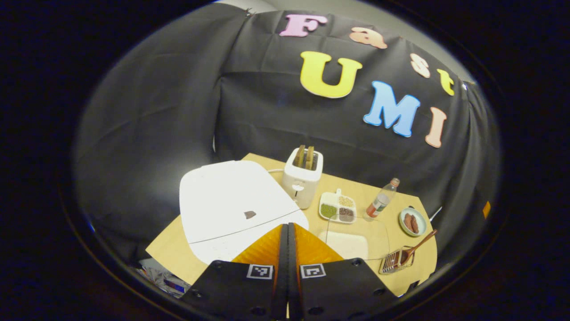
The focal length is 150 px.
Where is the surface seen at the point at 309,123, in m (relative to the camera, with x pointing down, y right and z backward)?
(-0.266, 0.141, -0.814)

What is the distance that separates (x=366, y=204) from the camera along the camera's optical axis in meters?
0.62

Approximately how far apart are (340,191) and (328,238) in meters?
0.33

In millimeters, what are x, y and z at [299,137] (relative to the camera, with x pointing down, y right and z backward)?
(-180, 86, -874)

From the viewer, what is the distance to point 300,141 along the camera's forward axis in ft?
2.92

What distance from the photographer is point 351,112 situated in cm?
71.3

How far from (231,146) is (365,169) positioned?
1.00 m

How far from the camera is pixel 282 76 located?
698mm

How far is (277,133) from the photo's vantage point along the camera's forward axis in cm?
89.8

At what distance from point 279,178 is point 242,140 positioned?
450 mm

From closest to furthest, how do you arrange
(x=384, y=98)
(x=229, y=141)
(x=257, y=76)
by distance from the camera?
(x=384, y=98)
(x=257, y=76)
(x=229, y=141)

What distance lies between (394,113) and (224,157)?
1.31 m

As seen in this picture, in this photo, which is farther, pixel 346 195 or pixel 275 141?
pixel 275 141

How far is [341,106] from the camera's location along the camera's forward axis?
711mm

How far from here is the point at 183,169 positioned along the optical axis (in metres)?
0.81

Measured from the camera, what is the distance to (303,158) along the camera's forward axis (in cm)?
62.0

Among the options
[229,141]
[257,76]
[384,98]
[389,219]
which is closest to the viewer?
[389,219]

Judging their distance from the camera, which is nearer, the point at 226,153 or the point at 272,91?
the point at 272,91

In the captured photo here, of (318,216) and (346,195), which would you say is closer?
(318,216)

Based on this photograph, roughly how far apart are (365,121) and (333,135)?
22.4 cm

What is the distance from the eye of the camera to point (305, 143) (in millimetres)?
885

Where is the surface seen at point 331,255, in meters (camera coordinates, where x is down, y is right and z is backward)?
(0.074, 0.032, -0.075)

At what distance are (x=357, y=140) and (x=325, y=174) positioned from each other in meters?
0.34
